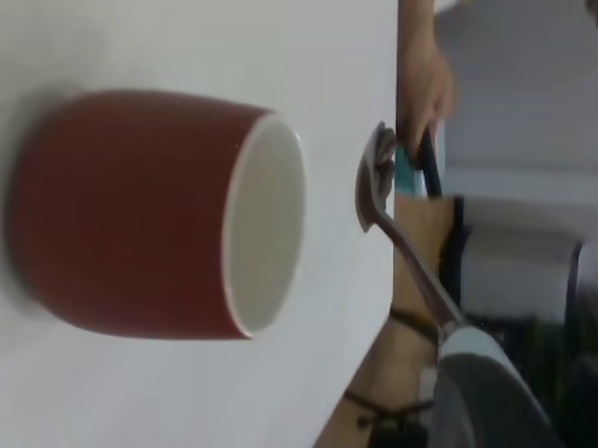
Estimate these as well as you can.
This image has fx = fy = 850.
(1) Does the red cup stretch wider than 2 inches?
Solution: Yep
